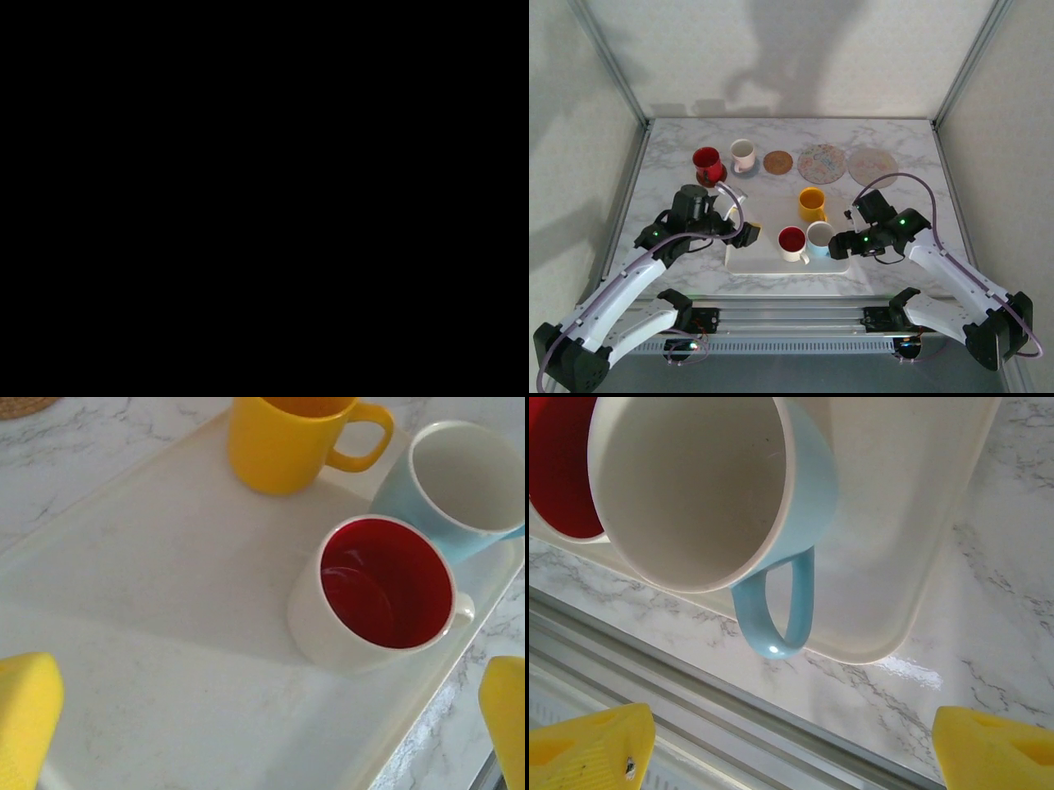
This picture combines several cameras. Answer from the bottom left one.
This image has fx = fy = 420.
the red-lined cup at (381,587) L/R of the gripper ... Right.
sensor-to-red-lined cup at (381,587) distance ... 30.3 centimeters.
